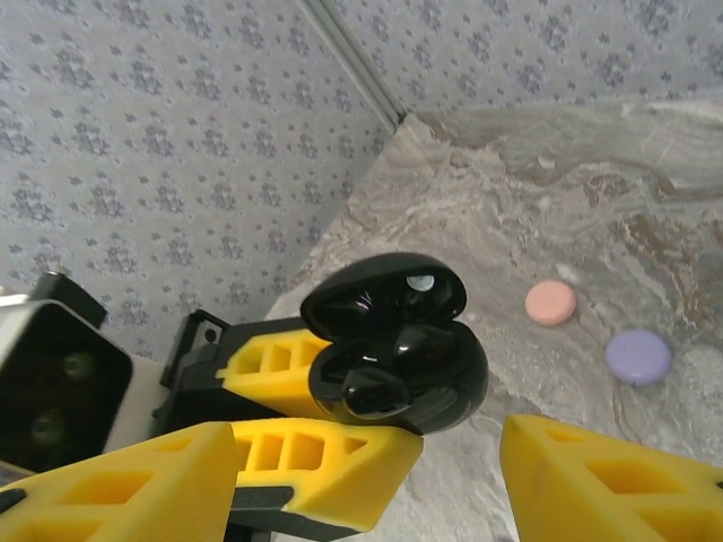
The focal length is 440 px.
Operator: what side of the gripper is the round lavender disc at x=638, y=356 on, horizontally speaking, in this image?
Robot: right
Operator: which way from the gripper is the round pale pink disc at x=552, y=303 in the image, left or right?
Robot: right
